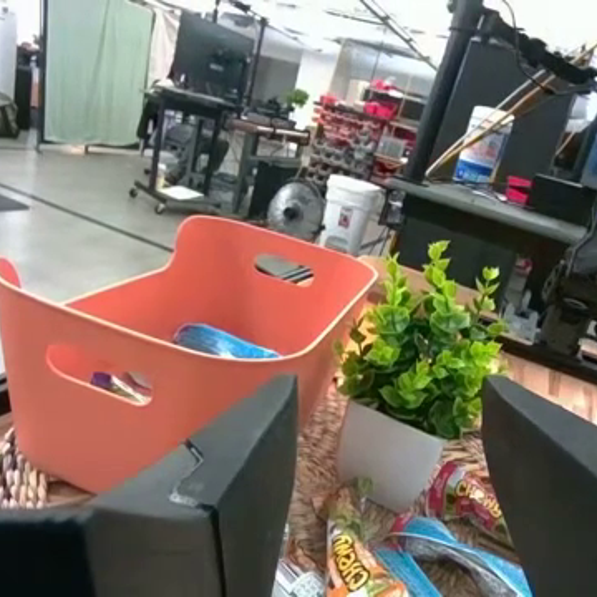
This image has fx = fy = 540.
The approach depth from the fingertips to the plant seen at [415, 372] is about 0.186 meters.
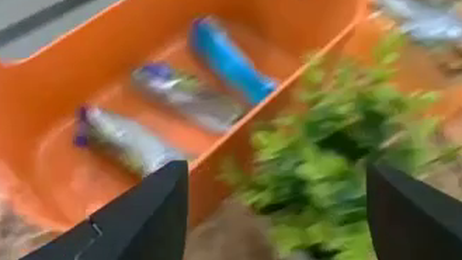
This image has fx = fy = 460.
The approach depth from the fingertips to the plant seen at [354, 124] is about 0.116 meters.
